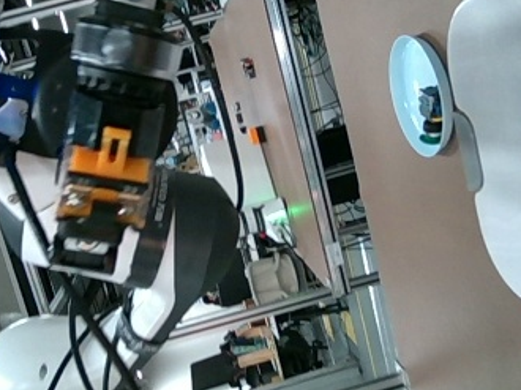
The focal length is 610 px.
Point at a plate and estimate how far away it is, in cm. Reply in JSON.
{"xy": [417, 73], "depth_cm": 88.7}
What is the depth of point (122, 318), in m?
0.460
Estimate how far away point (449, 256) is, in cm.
101.7
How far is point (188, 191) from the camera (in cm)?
38.2
